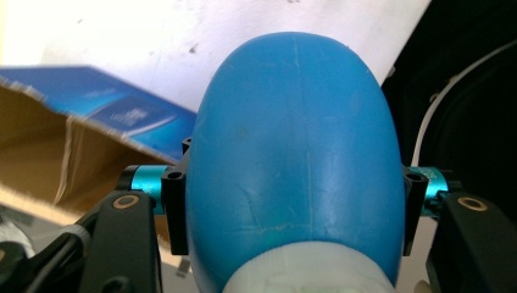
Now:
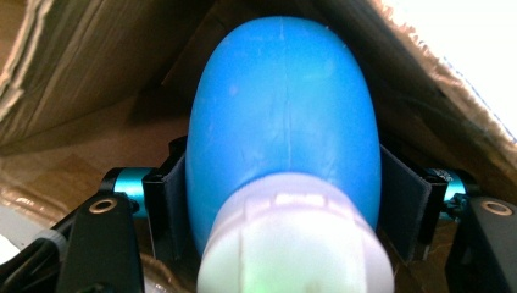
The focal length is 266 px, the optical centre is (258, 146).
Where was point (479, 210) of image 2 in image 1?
on the gripper
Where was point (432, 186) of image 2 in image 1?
on the gripper
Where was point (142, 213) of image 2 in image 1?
on the gripper
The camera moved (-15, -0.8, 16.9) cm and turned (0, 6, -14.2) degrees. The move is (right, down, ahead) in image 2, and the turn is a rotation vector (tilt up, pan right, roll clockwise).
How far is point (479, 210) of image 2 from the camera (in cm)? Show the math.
Same point in image 1: it moves with the camera, so can't triangulate
Depth by eye ≈ 6.5 cm
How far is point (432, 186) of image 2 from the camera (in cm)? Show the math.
Same point in image 1: it moves with the camera, so can't triangulate
Depth by eye ≈ 6.9 cm
